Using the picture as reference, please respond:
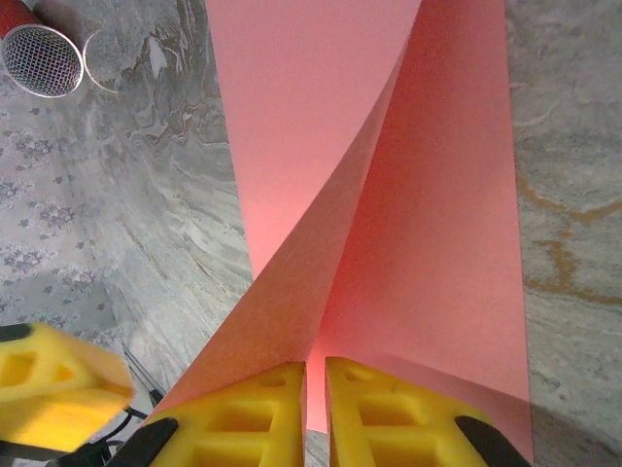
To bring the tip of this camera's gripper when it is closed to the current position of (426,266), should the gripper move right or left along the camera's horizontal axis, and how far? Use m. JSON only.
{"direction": "right", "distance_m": 0.027}

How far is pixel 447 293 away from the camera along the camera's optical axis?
0.089 metres

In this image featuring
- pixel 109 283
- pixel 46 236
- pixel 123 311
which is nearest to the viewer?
pixel 123 311

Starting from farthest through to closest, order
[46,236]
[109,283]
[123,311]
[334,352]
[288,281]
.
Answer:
[46,236], [109,283], [123,311], [334,352], [288,281]

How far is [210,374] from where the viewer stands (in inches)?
2.88

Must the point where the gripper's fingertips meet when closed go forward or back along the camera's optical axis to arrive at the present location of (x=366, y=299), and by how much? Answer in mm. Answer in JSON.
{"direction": "forward", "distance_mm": 20}

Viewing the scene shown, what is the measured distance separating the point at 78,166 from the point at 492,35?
0.543 m

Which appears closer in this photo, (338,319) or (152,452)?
(152,452)

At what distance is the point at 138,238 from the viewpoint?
1.096 ft

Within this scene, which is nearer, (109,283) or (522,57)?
(522,57)

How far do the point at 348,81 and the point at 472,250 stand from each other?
0.051m

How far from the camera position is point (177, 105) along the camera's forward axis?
0.182 meters

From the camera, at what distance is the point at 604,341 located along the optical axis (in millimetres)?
66

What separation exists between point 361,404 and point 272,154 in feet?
0.288

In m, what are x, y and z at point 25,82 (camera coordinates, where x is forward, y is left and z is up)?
(0.282, 0.215, 0.114)

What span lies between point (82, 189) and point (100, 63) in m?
0.312

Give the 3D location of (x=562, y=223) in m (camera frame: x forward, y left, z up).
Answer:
(0.066, -0.044, 0.002)

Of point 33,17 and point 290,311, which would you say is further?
point 33,17

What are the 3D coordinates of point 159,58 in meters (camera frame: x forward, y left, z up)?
(0.183, 0.074, 0.085)

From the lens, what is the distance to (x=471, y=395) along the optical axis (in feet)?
0.303

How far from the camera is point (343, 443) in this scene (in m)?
0.060

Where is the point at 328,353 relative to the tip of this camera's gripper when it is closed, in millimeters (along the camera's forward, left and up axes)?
(45, -5, -8)

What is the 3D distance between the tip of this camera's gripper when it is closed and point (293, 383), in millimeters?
18

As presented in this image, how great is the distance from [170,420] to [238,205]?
0.353 ft

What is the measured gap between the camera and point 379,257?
0.341 feet

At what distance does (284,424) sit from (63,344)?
92 millimetres

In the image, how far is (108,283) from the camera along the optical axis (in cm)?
59.3
